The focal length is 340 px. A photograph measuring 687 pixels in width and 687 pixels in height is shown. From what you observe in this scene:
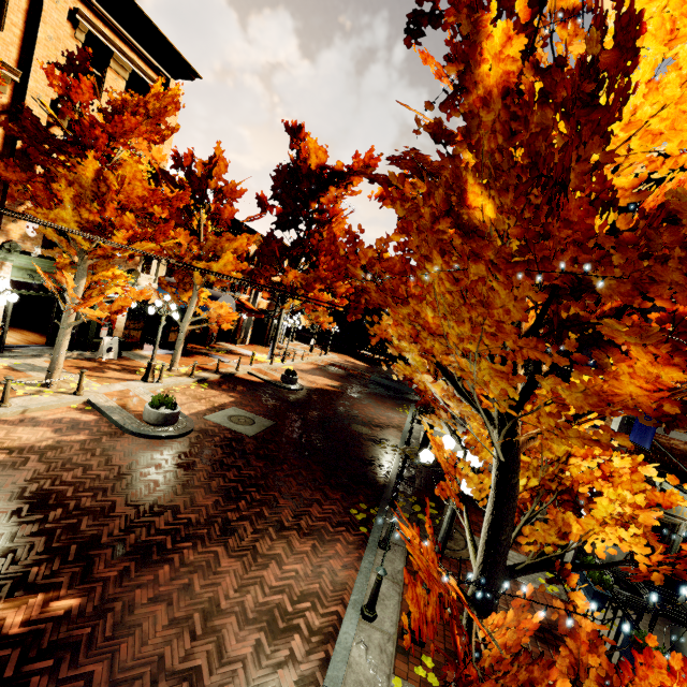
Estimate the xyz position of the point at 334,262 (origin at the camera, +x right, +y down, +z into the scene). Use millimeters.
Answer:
(-115, -1026, 4348)

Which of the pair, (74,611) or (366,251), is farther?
(74,611)

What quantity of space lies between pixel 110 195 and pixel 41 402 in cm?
633

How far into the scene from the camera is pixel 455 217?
9.79 ft

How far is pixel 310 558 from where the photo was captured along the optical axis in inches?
278

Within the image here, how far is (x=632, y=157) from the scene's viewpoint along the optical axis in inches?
88.8

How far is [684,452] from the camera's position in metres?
7.93

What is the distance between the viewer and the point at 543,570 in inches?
138

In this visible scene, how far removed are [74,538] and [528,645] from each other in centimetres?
835

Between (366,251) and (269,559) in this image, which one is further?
(269,559)

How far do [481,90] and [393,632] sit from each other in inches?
288

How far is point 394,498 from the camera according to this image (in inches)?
383

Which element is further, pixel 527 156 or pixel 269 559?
pixel 269 559

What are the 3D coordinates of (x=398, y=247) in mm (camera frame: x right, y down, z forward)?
(622, -1081, 3863)

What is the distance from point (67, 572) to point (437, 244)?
7161mm

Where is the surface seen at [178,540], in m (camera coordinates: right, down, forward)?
(-3.16, 3.78, 6.59)

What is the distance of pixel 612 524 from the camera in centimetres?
324

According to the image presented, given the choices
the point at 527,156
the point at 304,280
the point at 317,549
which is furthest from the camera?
the point at 304,280

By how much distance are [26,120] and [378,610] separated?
15.5m

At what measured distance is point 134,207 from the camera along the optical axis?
10.8 meters

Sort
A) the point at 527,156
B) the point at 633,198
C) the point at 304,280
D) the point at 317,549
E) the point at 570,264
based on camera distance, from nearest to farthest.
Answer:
1. the point at 527,156
2. the point at 570,264
3. the point at 633,198
4. the point at 317,549
5. the point at 304,280

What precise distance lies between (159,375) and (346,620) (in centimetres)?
1215

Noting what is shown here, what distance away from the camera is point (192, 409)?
1306 cm
